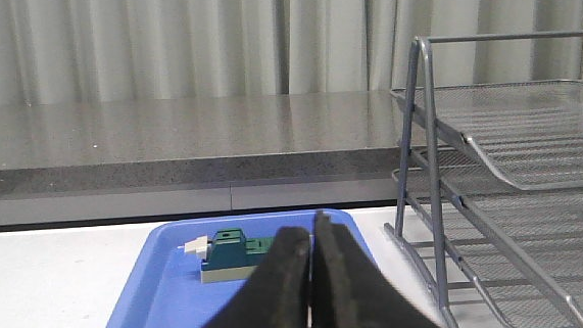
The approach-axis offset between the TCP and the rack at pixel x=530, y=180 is 28 cm.
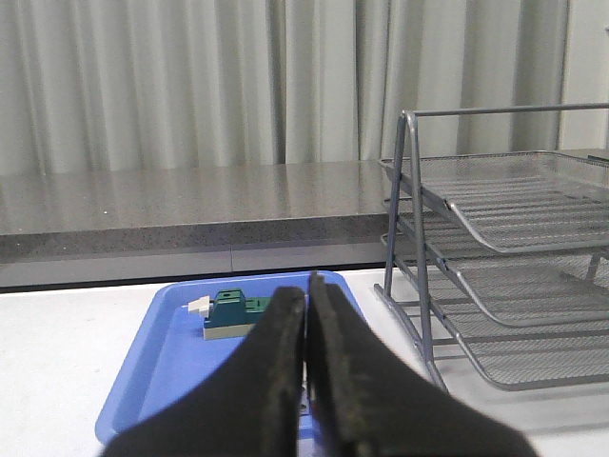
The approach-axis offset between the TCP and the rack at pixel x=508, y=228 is 30 cm.
